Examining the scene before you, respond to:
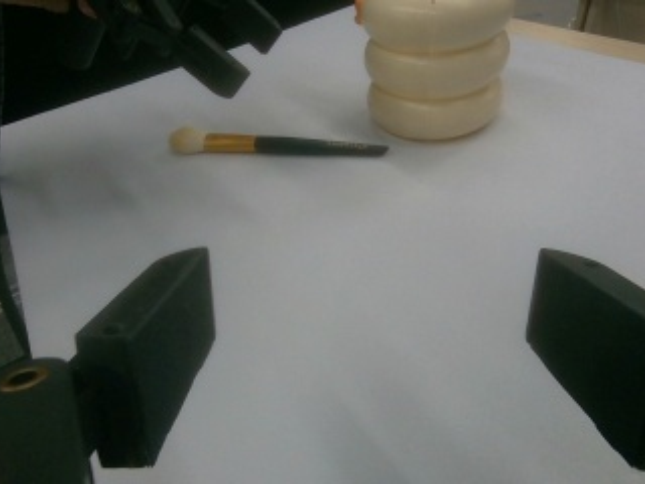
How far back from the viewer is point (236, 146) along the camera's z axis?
345 millimetres

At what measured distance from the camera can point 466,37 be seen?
0.27 m

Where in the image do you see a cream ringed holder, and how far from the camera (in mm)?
[434,65], 280 mm

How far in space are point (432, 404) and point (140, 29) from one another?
0.23 metres

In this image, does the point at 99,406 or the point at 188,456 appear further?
the point at 188,456

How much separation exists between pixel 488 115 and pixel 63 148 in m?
0.36

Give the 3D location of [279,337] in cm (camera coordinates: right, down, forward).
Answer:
(-2.1, 4.7, 21.6)

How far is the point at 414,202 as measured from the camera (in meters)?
0.28

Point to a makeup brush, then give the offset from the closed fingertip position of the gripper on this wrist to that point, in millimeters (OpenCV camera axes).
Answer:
(277, 144), offset (-45, -84, 225)

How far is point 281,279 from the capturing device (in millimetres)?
245

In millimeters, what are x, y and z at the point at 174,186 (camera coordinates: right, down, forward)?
(-110, -41, 326)

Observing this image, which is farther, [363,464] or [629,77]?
[629,77]

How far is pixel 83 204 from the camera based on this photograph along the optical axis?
1.063 ft

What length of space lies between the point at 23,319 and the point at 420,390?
23.4 centimetres

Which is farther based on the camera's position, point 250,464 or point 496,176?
point 496,176

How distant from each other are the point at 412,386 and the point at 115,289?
0.18 metres

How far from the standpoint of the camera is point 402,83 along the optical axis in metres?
0.30

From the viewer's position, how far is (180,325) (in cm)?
8.1

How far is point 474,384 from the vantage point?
0.18 m
